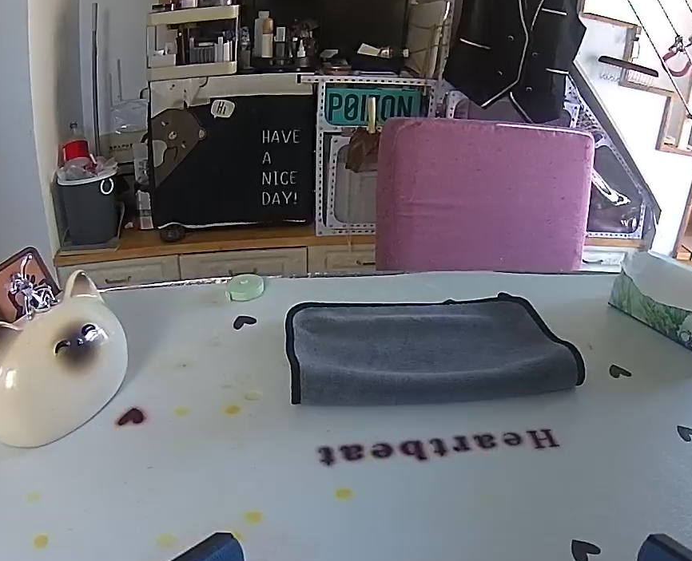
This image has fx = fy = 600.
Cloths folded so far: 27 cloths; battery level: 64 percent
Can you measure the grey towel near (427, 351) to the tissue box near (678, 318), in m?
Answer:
0.33 meters
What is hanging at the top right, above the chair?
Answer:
It is a black vest with white trim.
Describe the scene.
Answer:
A grey cloth with a black edge lies on a white table decorated with hearts and lettering, with a cat-shaped object on the left and a tissue box on the right. Behind the table are a pink chair and a cluttered counter with bottles and a black panel with white writing. Two blue gripper tips show at the bottom edge.
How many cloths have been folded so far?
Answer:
27 cloths
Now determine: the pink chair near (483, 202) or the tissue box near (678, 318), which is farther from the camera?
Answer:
the pink chair
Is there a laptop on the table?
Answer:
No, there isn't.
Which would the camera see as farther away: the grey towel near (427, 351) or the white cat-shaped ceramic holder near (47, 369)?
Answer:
the grey towel
